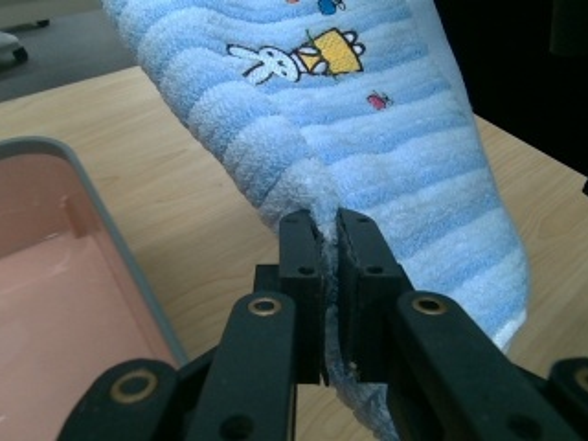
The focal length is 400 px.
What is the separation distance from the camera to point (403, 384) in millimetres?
71

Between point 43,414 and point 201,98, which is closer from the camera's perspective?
point 201,98

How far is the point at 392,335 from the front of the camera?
0.075 metres

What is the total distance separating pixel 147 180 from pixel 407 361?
33.4 cm

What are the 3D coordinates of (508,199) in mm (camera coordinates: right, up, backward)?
(201, 20, -378)

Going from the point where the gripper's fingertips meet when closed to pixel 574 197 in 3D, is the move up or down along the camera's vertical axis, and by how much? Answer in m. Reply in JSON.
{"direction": "up", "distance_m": 0.028}

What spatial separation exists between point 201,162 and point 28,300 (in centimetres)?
18.5

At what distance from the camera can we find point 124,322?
262 millimetres

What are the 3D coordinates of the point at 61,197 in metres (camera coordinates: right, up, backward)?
(-0.169, 0.017, -0.282)

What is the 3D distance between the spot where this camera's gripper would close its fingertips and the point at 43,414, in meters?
0.213

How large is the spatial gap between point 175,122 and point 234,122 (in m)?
0.344

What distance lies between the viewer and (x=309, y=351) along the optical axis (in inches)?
3.18

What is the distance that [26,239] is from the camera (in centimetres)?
29.1

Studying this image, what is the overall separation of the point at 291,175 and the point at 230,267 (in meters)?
0.211

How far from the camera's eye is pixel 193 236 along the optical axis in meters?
0.322

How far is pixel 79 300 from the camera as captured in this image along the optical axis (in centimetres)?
27.1

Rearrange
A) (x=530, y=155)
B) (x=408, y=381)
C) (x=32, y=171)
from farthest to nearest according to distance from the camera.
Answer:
(x=530, y=155), (x=32, y=171), (x=408, y=381)

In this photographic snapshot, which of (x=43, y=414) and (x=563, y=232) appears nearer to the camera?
(x=43, y=414)

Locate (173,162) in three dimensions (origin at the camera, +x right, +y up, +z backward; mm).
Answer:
(-116, 56, -379)

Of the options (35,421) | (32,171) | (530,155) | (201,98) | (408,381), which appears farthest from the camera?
(530,155)

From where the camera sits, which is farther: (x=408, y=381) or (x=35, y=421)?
(x=35, y=421)

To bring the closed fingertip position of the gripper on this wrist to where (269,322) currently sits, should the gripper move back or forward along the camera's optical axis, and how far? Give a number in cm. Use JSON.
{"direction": "back", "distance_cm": 4.7}

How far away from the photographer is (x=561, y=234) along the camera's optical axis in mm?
353

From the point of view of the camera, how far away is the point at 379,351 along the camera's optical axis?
80mm

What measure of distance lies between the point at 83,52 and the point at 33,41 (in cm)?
25.4

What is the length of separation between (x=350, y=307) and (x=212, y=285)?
0.730 ft

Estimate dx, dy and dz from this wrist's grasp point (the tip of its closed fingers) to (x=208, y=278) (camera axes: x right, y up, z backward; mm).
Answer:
(-71, -37, -184)
